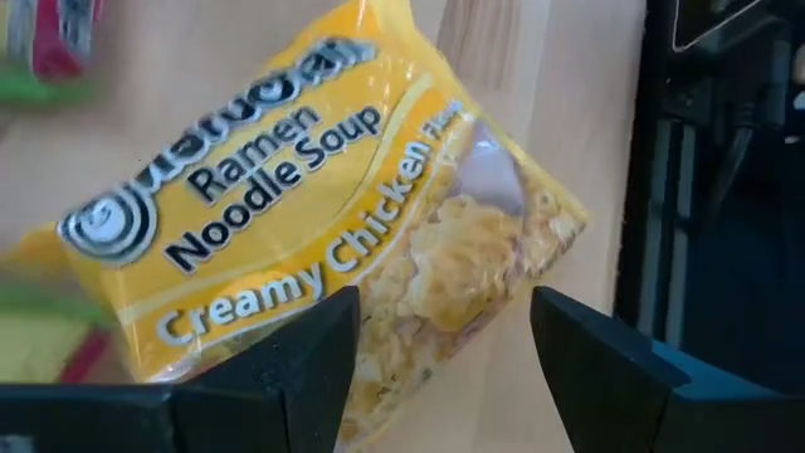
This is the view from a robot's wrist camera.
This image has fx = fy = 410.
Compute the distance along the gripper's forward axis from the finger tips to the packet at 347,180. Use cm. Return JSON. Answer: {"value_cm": 2.8}
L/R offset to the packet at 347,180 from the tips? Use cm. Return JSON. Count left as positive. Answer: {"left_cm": 2.8}
